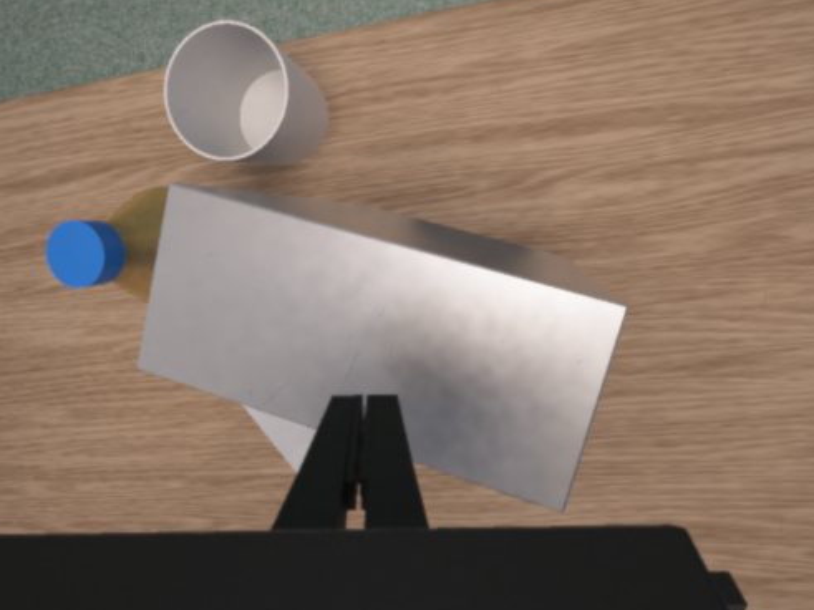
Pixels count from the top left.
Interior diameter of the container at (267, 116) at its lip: 0.08 meters
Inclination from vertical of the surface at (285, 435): 90°
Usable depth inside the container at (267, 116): 0.08 meters
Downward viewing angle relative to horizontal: 75°
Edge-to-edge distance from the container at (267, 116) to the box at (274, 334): 0.05 meters
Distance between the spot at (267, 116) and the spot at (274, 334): 0.29 meters
